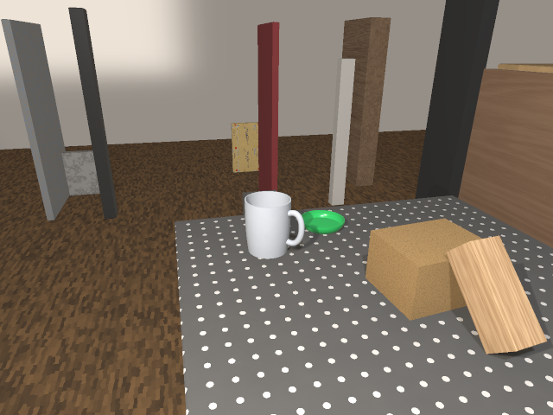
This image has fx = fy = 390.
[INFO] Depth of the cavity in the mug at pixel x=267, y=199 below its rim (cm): 8.6
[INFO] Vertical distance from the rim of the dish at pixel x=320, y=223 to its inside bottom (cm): 1.4
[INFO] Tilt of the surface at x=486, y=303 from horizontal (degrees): 90
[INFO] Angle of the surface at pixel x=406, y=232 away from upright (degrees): 90
